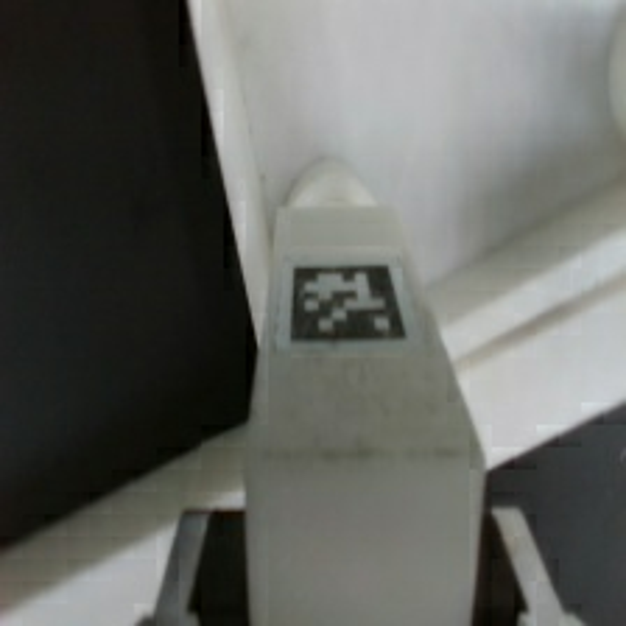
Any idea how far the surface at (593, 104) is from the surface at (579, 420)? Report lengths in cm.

6

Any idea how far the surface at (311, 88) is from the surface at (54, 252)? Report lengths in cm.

9

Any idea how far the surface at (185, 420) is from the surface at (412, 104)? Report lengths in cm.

10

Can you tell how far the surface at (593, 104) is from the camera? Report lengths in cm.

15

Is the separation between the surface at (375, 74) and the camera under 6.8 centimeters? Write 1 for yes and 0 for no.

0

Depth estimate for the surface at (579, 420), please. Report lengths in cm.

14

